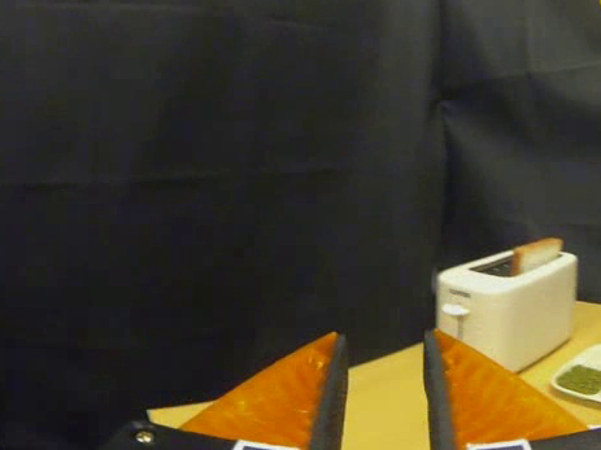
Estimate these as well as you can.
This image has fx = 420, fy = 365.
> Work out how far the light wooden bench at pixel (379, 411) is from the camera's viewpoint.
468 mm
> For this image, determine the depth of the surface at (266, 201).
870 mm
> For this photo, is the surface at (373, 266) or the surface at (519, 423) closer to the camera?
the surface at (519, 423)
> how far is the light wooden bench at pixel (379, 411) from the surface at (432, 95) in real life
842 mm
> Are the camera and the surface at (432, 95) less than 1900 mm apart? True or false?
true
